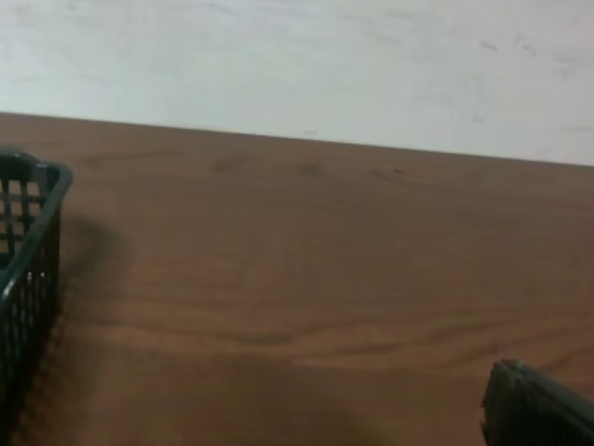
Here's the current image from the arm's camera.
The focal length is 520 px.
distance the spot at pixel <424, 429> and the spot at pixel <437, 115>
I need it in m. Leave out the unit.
0.398
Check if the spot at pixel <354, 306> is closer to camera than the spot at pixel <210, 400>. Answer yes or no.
no
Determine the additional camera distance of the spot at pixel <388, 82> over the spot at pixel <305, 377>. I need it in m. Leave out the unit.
0.263
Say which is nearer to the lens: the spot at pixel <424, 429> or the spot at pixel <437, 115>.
spot at pixel <424, 429>
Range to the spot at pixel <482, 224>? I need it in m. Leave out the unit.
0.513
